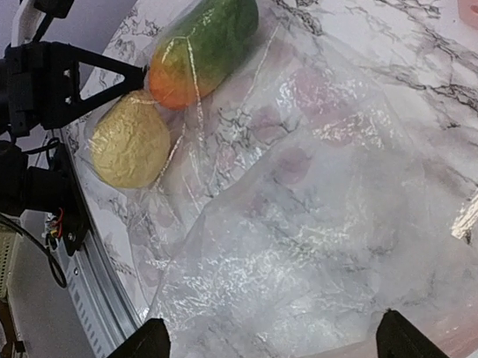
Which way should the wrist shift in the image, right or left, to go from hovering above the green-orange fruit at [202, 50] to hovering above the bumpy yellow fruit at [129, 143]?
=> left
Would it be a mistake to describe the bumpy yellow fruit at [129, 143] as being to the right of the green-orange fruit at [202, 50] in this photo?
=> yes
